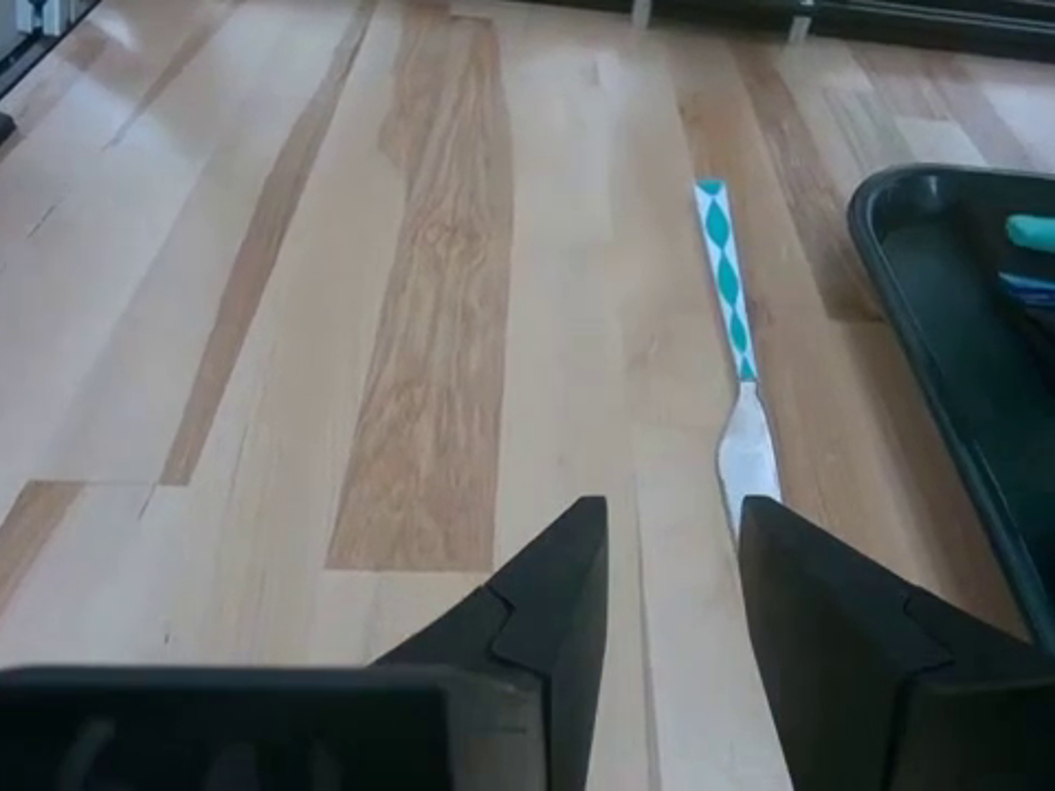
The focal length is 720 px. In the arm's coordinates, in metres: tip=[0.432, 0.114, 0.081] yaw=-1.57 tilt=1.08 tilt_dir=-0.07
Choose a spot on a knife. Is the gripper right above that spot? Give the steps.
Knife: at (748, 473)
Where the gripper would land: (597, 716)
Error right in the image ≈ 0.048 m
Error up in the image ≈ 0.078 m
Image right, in the arm's axes = (cos(yaw), sin(yaw)) = (cos(-1.57), sin(-1.57)) = (0.001, -1.000)
Image up, in the arm's axes = (-sin(yaw), cos(yaw)) = (1.000, 0.001)
Move = error right * image right + error up * image up = 0.048 * (0.001, -1.000) + 0.078 * (1.000, 0.001) = (0.078, -0.048) m
Goal = tip + move = (0.432, 0.114) + (0.078, -0.048) = (0.510, 0.066) m
Distance to move = sqrt(0.078^2 + (-0.048)^2) = 0.092 m
Lined up (within 0.02 m)? 0.092 >= 0.02, so no
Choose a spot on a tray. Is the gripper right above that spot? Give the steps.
Tray: at (1040, 440)
Where the gripper would land: (597, 716)
Error right in the image ≈ 0.161 m
Error up in the image ≈ 0.103 m
Image right, in the arm's axes = (cos(yaw), sin(yaw)) = (cos(-1.57), sin(-1.57)) = (0.001, -1.000)
Image up, in the arm's axes = (-sin(yaw), cos(yaw)) = (1.000, 0.001)
Move = error right * image right + error up * image up = 0.161 * (0.001, -1.000) + 0.103 * (1.000, 0.001) = (0.103, -0.161) m
Goal = tip + move = (0.432, 0.114) + (0.103, -0.161) = (0.535, -0.047) m
Distance to move = sqrt(0.103^2 + (-0.161)^2) = 0.191 m
Lined up (within 0.02 m)? 0.191 >= 0.02, so no
